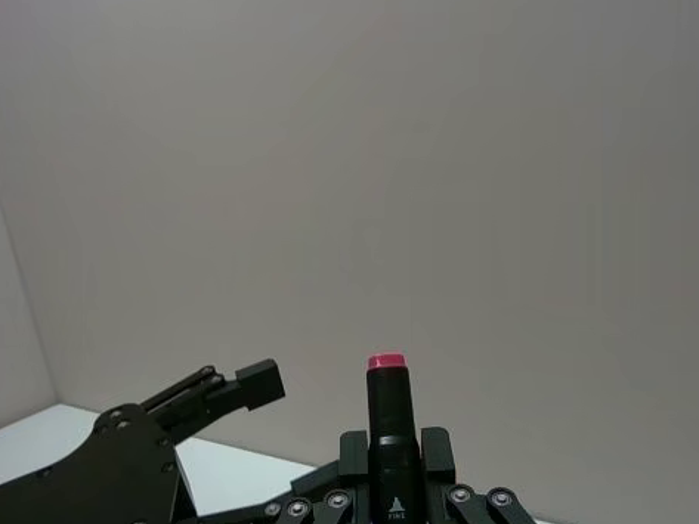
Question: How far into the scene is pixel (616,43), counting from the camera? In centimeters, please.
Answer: 29.6 cm

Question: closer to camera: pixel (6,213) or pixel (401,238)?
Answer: pixel (401,238)

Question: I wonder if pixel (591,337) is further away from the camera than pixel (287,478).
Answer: no

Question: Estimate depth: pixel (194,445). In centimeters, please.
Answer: 61.9 cm

